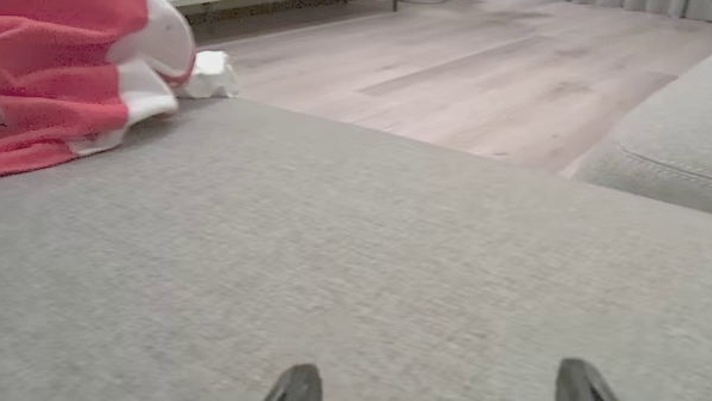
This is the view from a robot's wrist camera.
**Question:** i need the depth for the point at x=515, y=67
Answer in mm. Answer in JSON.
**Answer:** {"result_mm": 2094}

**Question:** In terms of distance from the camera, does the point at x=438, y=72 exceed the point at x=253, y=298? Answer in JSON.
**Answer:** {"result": true}

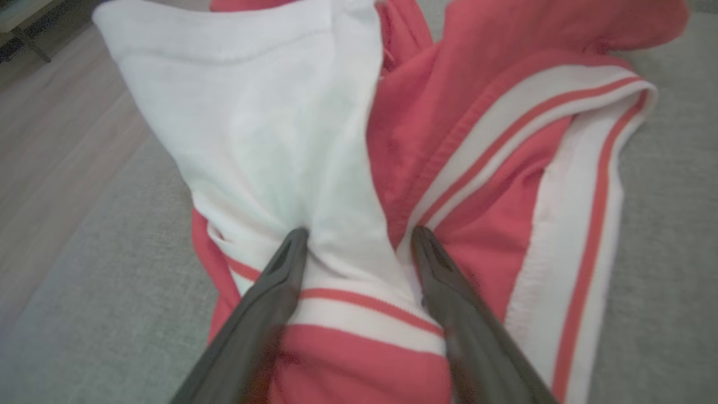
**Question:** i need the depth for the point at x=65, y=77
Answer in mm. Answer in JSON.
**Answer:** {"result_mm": 948}

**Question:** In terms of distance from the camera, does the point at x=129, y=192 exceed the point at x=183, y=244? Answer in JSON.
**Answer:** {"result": true}

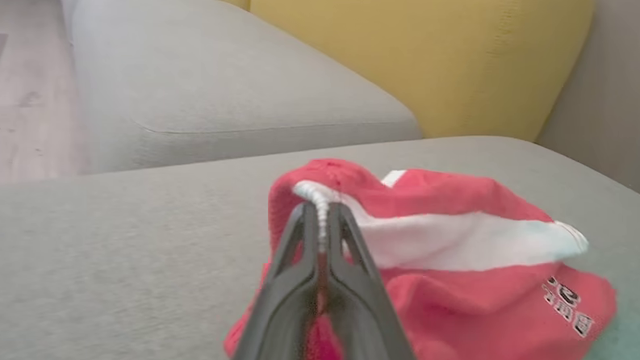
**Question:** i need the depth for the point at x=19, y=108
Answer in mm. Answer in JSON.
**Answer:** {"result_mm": 1205}

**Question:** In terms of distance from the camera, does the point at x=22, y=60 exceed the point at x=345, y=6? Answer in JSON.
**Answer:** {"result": true}

